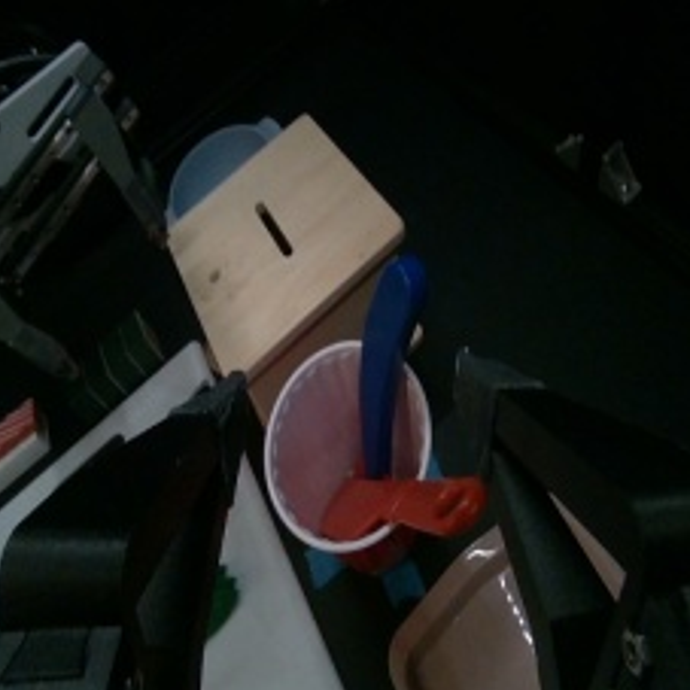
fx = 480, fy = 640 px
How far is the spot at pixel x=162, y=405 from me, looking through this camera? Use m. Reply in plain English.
Relative to the camera, the spot at pixel x=162, y=405 sits at a depth of 0.465 meters.

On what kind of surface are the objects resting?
The objects are resting on a dark, nearly black surface.

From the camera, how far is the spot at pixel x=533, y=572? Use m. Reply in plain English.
The spot at pixel x=533, y=572 has a depth from the camera of 0.109 meters.

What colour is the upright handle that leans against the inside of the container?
Dark blue

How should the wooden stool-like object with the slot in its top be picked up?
It may be lifted by inserting the gripper into the slot or by grasping its edges firmly.

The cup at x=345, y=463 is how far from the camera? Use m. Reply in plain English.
The camera is separated from the cup at x=345, y=463 by 0.320 meters.

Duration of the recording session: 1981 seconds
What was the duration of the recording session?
The recording session lasted 1981 seconds.

